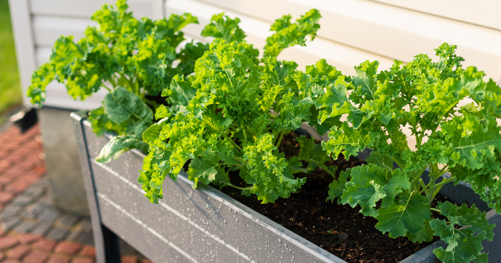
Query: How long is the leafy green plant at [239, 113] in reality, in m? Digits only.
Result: 0.54
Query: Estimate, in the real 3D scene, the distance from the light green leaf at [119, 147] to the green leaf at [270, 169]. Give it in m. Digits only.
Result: 0.41
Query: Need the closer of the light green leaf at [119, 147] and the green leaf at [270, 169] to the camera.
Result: green leaf
